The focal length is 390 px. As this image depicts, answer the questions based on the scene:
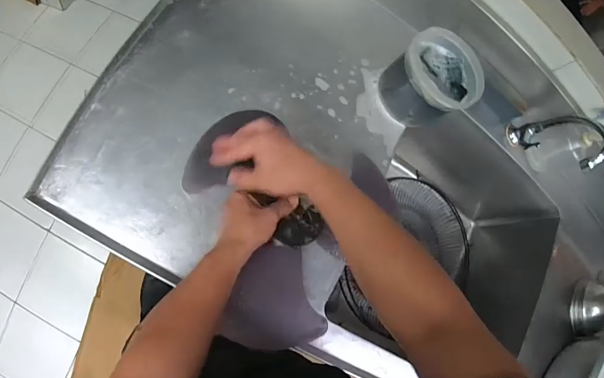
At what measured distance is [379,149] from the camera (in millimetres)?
681

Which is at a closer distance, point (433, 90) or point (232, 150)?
point (232, 150)

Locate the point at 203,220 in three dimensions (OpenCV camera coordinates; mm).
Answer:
(-145, 45, 562)

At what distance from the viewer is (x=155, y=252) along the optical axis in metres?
0.53

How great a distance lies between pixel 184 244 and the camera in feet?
1.79

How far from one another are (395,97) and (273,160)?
1.104ft

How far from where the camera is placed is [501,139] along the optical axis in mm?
811

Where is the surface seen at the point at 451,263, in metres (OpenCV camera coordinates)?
(0.442, 0.205, 1.075)

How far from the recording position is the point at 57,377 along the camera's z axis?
1.03 meters

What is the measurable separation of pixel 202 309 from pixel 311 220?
247mm

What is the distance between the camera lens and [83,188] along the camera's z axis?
50.6 centimetres

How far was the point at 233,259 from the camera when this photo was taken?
46.4cm

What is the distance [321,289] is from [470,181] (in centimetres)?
66.5

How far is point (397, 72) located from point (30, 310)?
130.0 cm

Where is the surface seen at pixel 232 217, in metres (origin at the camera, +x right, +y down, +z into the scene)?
(-0.090, 0.037, 0.504)

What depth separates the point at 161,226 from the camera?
53.7 cm

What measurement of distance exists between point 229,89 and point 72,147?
0.26m

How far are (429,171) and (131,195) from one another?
2.785 ft

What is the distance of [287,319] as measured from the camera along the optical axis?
1.739ft
